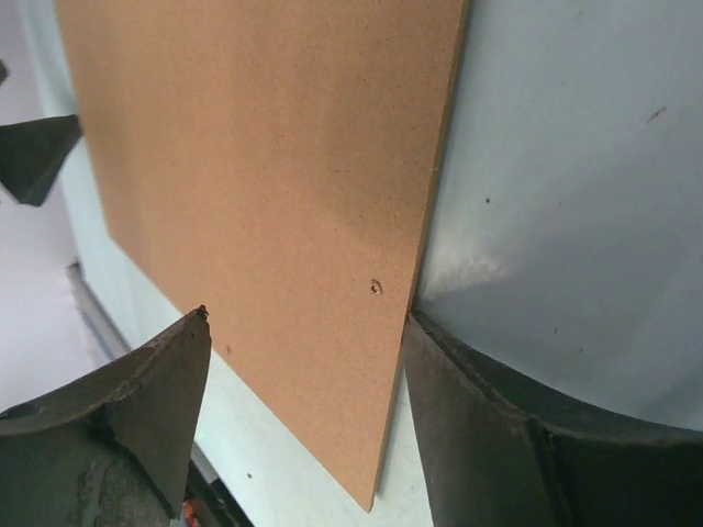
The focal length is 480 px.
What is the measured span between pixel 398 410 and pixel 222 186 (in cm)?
12.4

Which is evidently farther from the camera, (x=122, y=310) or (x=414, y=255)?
(x=122, y=310)

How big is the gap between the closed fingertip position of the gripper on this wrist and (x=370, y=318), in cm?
2.9

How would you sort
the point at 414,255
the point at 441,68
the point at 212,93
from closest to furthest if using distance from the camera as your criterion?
the point at 441,68
the point at 414,255
the point at 212,93

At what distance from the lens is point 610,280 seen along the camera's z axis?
10.7 cm

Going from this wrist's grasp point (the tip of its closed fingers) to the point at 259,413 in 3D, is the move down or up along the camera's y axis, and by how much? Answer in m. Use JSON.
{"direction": "down", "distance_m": 0.073}

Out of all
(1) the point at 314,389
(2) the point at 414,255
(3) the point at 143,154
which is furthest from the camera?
(3) the point at 143,154

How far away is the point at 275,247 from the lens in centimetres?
19.9

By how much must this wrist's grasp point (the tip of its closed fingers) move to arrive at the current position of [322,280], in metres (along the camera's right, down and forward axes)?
(0.003, -0.010, 0.034)

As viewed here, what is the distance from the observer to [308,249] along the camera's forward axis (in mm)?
182

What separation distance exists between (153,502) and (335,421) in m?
0.130

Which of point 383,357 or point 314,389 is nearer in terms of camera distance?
point 383,357

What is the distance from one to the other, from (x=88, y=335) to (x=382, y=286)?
638 millimetres

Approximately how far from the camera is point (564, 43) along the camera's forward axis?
9.6 cm

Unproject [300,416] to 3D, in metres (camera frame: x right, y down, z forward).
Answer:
(-0.026, 0.077, 0.237)

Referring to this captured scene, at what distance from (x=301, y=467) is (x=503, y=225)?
199 mm

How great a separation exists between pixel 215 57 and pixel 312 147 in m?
0.063

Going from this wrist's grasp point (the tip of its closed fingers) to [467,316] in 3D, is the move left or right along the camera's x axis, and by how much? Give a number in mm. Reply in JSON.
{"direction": "right", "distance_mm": 48}

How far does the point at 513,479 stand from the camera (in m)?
0.071

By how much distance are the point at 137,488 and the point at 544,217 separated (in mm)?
101

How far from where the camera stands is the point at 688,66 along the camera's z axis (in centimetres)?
8.5

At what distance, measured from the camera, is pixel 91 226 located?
0.427m

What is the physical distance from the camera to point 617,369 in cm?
11.2

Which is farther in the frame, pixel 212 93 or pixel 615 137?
pixel 212 93

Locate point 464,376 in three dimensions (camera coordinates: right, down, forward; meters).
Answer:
(0.022, 0.022, 0.094)

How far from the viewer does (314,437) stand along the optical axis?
0.767 feet

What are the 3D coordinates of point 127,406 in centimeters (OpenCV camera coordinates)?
(-3.8, 2.4, 7.7)
